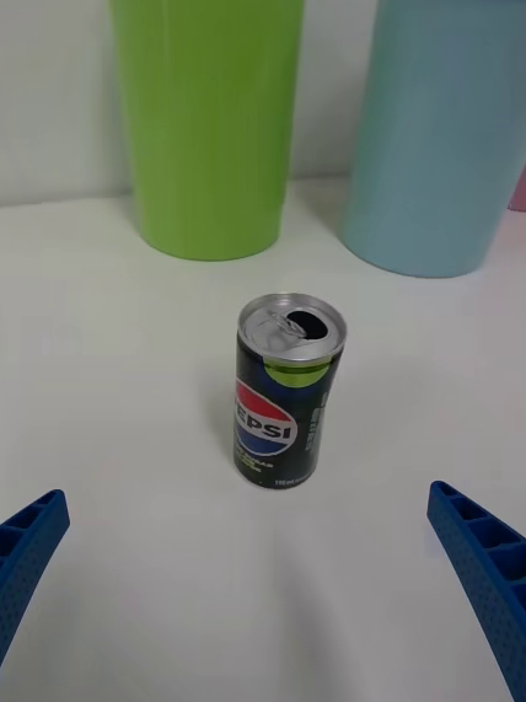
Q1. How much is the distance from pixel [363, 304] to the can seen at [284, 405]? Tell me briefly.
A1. The segment joining pixel [363, 304] and the can seen at [284, 405] has a length of 22.0 centimetres.

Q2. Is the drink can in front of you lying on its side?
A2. No, the drink can is standing upright.

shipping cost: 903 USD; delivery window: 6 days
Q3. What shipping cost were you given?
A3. 903 USD

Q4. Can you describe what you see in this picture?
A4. A small, opened Pepsi can stands on a white surface between two blue gripper fingers, with a green container and a light blue container behind it.

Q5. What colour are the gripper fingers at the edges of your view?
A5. The gripper fingers are blue.

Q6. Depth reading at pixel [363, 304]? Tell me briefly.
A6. In camera coordinates, pixel [363, 304] has a depth of 42.4 centimetres.

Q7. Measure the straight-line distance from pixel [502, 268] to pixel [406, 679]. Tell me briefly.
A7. The straight-line distance between pixel [502, 268] and pixel [406, 679] is 40.4 centimetres.

